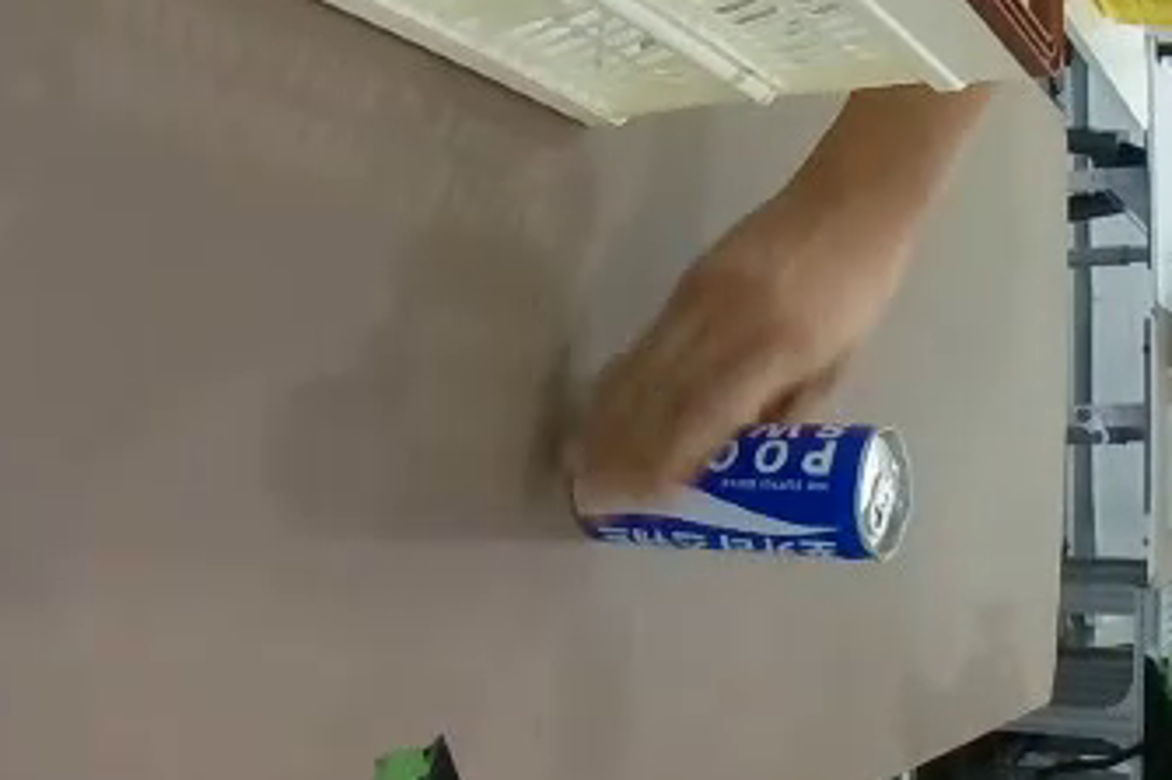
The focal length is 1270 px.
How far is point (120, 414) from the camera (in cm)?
33.2
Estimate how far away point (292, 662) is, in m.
0.386
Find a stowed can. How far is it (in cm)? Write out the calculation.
Position in the image: (823, 491)
Edge pixels: (745, 431), (745, 550)
Apparent size = 550 − 431 = 119 px
True size ≈ 4.5 cm
Depth = focal length × true size / apparent size = 1270 × 4.5 / 119 = 48.0 cm
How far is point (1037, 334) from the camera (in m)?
1.146
